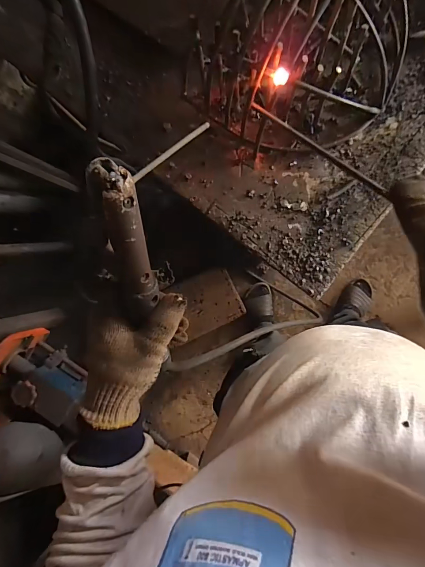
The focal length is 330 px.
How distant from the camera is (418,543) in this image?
162 millimetres

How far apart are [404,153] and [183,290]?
33.71 inches

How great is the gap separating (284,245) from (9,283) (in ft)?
3.130

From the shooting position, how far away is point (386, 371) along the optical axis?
26.5 centimetres

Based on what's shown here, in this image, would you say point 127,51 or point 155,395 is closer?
point 127,51

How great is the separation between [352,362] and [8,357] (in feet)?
3.054

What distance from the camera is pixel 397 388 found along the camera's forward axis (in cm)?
24.9

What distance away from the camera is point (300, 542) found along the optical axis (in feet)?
0.578

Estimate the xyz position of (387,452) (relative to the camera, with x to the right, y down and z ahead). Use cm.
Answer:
(11.6, 11.1, 21.7)

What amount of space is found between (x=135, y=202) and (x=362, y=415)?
0.737ft

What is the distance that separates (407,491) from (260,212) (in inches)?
10.62

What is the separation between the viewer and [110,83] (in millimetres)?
373

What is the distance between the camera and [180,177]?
368mm

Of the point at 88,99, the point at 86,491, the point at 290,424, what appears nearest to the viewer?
the point at 290,424

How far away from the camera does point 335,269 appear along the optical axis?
0.353 m

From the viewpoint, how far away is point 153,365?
1.004 ft

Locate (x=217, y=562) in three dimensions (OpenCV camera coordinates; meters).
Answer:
(0.003, 0.141, 0.168)

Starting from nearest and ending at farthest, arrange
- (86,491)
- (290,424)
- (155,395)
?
(290,424)
(86,491)
(155,395)

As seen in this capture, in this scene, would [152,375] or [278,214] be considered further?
[278,214]

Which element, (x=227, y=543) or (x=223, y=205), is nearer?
(x=227, y=543)

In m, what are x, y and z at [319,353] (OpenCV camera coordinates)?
(0.097, 0.063, 0.298)

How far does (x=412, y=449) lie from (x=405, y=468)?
0.014 meters

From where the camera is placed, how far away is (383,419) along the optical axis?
23.2 centimetres
